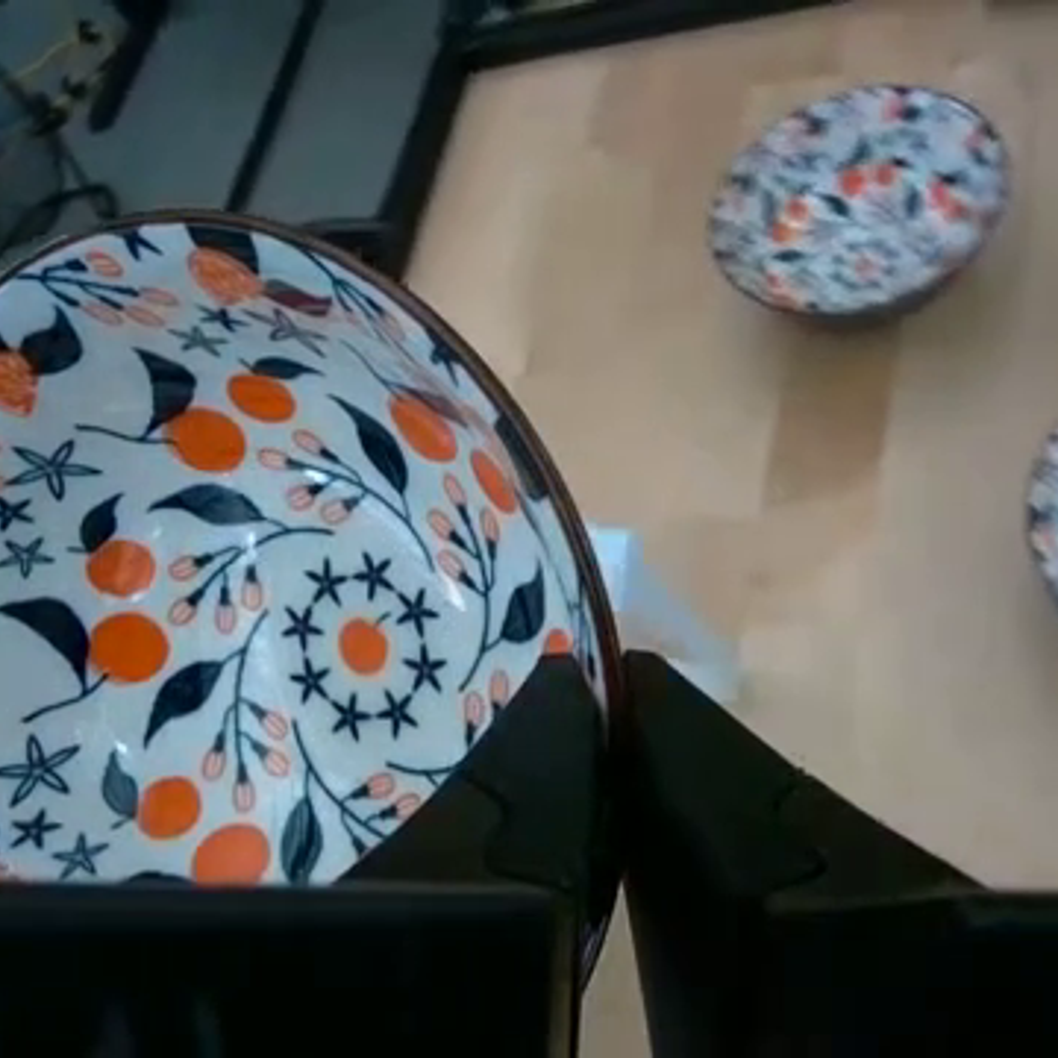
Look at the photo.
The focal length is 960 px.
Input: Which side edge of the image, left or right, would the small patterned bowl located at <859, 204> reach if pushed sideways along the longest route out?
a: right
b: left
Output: b: left
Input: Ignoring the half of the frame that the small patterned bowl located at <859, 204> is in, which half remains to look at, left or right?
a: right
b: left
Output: b: left
